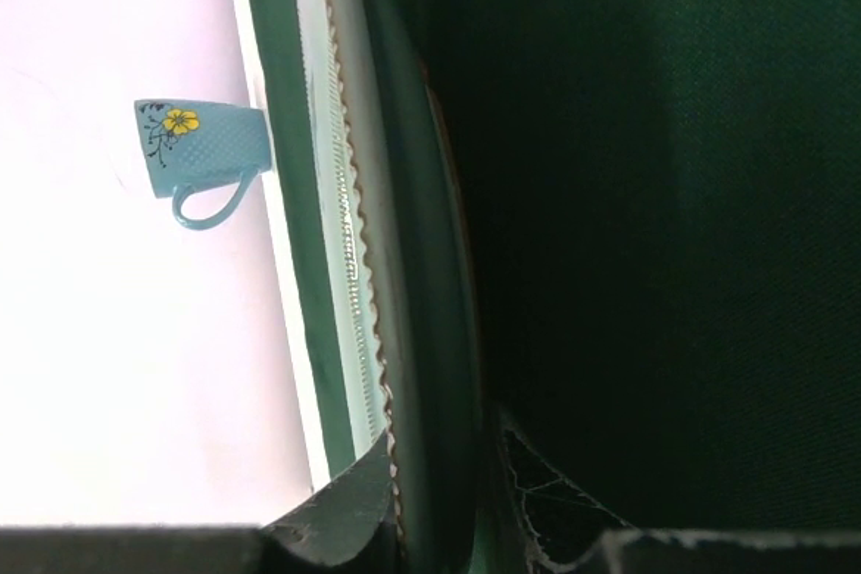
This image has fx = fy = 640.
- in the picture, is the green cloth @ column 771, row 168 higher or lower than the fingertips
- higher
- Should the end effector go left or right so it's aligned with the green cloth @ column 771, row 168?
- right
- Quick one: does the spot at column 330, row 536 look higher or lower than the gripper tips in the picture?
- lower
